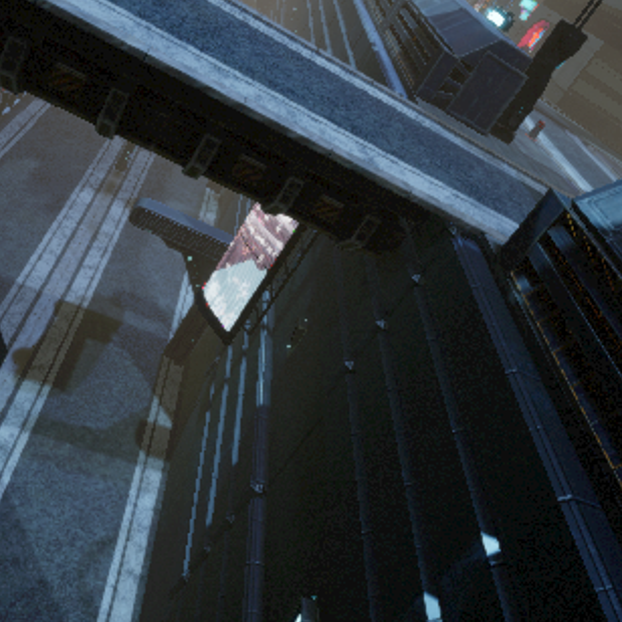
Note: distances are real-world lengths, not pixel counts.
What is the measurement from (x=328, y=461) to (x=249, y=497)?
10.0 feet

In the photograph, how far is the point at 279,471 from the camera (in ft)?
38.9

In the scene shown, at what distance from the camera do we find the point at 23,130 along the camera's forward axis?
88.8 ft

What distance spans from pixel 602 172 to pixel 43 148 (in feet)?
71.5

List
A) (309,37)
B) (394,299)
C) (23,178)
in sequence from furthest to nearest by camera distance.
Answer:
(309,37) → (23,178) → (394,299)

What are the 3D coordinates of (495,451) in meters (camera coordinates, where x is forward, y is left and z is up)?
(6.46, -1.82, -1.32)

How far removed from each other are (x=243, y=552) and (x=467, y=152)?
8041 mm

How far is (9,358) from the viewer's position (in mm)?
18945

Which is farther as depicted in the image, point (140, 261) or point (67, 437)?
point (140, 261)

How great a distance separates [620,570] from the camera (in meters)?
5.13

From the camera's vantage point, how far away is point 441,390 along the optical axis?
770 cm

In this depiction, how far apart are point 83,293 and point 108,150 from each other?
32.7 ft

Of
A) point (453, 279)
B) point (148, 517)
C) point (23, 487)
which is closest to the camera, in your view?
point (453, 279)

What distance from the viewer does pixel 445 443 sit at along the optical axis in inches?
286

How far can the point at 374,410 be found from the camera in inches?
355

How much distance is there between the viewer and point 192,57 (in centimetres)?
803

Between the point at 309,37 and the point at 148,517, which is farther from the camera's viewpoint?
the point at 309,37

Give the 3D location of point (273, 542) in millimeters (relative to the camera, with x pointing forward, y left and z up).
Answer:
(10932, 525, -3503)

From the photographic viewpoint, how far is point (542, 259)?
24.7 ft

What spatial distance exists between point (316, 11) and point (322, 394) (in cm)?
2304

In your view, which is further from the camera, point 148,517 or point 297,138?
point 148,517

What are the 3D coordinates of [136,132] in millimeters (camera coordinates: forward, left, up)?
(9448, 2551, 2672)

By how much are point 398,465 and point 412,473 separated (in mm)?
229
